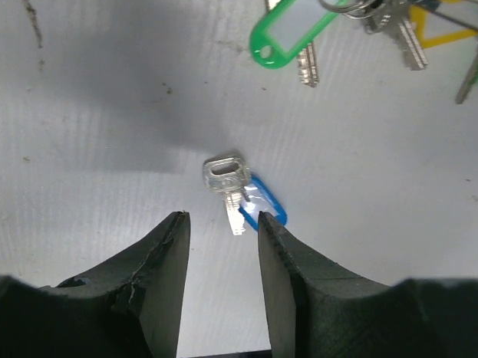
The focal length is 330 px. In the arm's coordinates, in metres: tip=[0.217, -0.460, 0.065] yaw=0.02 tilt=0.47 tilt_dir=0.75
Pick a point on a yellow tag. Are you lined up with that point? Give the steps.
Yellow tag: pixel (419, 13)
Going straight down, the gripper lands at: (202, 180)
Offset right in the picture ≈ 0.105 m
Offset up in the picture ≈ 0.077 m
Picture right, in the arm's axes = (cos(yaw), sin(yaw)) = (cos(0.02), sin(0.02)) = (1.000, 0.020)
Picture up, in the arm's axes = (-sin(yaw), cos(yaw)) = (-0.020, 1.000)
Move = offset right × picture right + offset up × picture up = 0.105 × (1.000, 0.020) + 0.077 × (-0.020, 1.000) = (0.103, 0.079) m
Goal = tip + move = (0.217, -0.460) + (0.103, 0.079) = (0.320, -0.381) m
Distance to move = √(0.103² + 0.079²) = 0.130 m
Lined up (within 0.02 m)? 0.130 ≥ 0.02, so no
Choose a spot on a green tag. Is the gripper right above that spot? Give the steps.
Green tag: pixel (290, 26)
Going straight down, the gripper lands at: (202, 180)
Offset right in the picture ≈ 0.038 m
Offset up in the picture ≈ 0.073 m
Picture right, in the arm's axes = (cos(yaw), sin(yaw)) = (cos(0.02), sin(0.02)) = (1.000, 0.020)
Picture up, in the arm's axes = (-sin(yaw), cos(yaw)) = (-0.020, 1.000)
Move = offset right × picture right + offset up × picture up = 0.038 × (1.000, 0.020) + 0.073 × (-0.020, 1.000) = (0.037, 0.074) m
Goal = tip + move = (0.217, -0.460) + (0.037, 0.074) = (0.254, -0.386) m
Distance to move = √(0.037² + 0.074²) = 0.083 m
Lined up (within 0.02 m)? 0.083 ≥ 0.02, so no
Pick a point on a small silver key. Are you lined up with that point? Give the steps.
Small silver key: pixel (225, 170)
Going straight down, the gripper lands at: (202, 180)
Offset right in the picture ≈ 0.012 m
Offset up in the picture ≈ 0.005 m
Picture right, in the arm's axes = (cos(yaw), sin(yaw)) = (cos(0.02), sin(0.02)) = (1.000, 0.020)
Picture up, in the arm's axes = (-sin(yaw), cos(yaw)) = (-0.020, 1.000)
Move = offset right × picture right + offset up × picture up = 0.012 × (1.000, 0.020) + 0.005 × (-0.020, 1.000) = (0.012, 0.005) m
Goal = tip + move = (0.217, -0.460) + (0.012, 0.005) = (0.229, -0.455) m
Distance to move = √(0.012² + 0.005²) = 0.013 m
Lined up (within 0.02 m)? 0.013 < 0.02, so yes
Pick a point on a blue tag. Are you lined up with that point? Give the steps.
Blue tag: pixel (263, 202)
Going straight down, the gripper lands at: (202, 180)
Offset right in the picture ≈ 0.034 m
Offset up in the picture ≈ -0.019 m
Picture right, in the arm's axes = (cos(yaw), sin(yaw)) = (cos(0.02), sin(0.02)) = (1.000, 0.020)
Picture up, in the arm's axes = (-sin(yaw), cos(yaw)) = (-0.020, 1.000)
Move = offset right × picture right + offset up × picture up = 0.034 × (1.000, 0.020) + (-0.019) × (-0.020, 1.000) = (0.034, -0.018) m
Goal = tip + move = (0.217, -0.460) + (0.034, -0.018) = (0.251, -0.478) m
Distance to move = √(0.034² + (-0.018)²) = 0.038 m
Lined up (within 0.02 m)? 0.038 ≥ 0.02, so no
